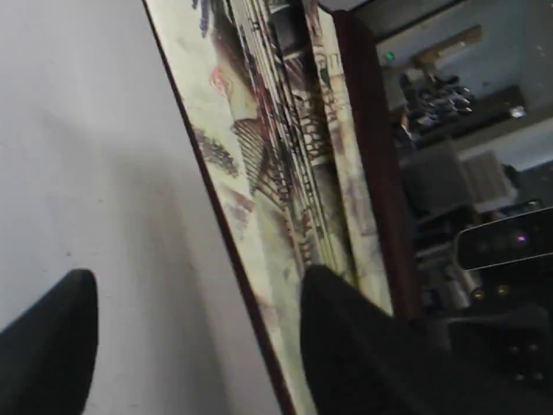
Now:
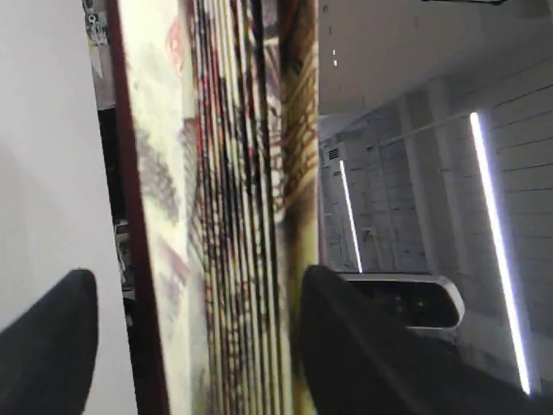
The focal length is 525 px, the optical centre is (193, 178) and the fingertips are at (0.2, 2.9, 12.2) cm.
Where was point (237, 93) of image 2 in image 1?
[276, 94]
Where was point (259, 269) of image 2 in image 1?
[310, 198]
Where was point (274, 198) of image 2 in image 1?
[309, 151]
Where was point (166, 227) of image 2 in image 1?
[227, 179]
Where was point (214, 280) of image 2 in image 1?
[288, 215]
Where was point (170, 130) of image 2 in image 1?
[222, 126]
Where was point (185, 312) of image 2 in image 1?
[253, 227]
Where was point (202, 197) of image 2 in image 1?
[272, 165]
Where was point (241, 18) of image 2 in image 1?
[269, 51]
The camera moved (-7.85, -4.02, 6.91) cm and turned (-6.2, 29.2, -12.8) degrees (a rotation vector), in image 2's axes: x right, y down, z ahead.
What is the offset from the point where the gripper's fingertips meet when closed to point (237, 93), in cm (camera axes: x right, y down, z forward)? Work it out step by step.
In image 1: (276, 94)
Lens distortion: small
Corrected for the turn = (276, 94) rotated by (6.2, -29.2, 12.8) degrees = (26, 19)
Parallax in x = 26 - 237 = -211 px
Pixels from centre = 26 - 193 = -167 px
Depth = (focal length * move right - pixels from centre * move ahead) / parallax = (525 * (-7.85) - (-167) * 6.91) / (-211) = (-4121.25 - (-1153.97)) / (-211) = -2967.28 / (-211) = 14.1 cm
Right of the camera = (x - centre x) * depth / focal length = (237 - 193) * 14.1 / 525 = 1.2 cm
Down from the camera = (y - centre y) * depth / focal length = (93 - 178) * 14.1 / 525 = -2.3 cm
From the fingertips = (right, down, depth) - fingertips = (1.2, -2.3, 14.1) - (0.2, 2.9, 12.2) = (1.0, -5.2, 1.9) cm
Would the fingertips close on that exact spot? no
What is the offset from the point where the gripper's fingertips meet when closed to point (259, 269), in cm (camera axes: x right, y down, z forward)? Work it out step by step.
In image 1: (310, 198)
Lens distortion: small
Corrected for the turn = (310, 198) rotated by (6.2, -29.2, 12.8) degrees = (37, 135)
Parallax in x = 37 - 259 = -222 px
Pixels from centre = 37 - 193 = -156 px
Depth = (focal length * move right - pixels from centre * move ahead) / parallax = (525 * (-7.85) - (-156) * 6.91) / (-222) = (-4121.25 - (-1077.96)) / (-222) = -3043.29 / (-222) = 13.7 cm
Right of the camera = (x - centre x) * depth / focal length = (259 - 193) * 13.7 / 525 = 1.7 cm
Down from the camera = (y - centre y) * depth / focal length = (269 - 178) * 13.7 / 525 = 2.4 cm
From the fingertips = (right, down, depth) - fingertips = (1.7, 2.4, 13.7) - (0.2, 2.9, 12.2) = (1.5, -0.5, 1.5) cm
Would the fingertips close on that exact spot? no
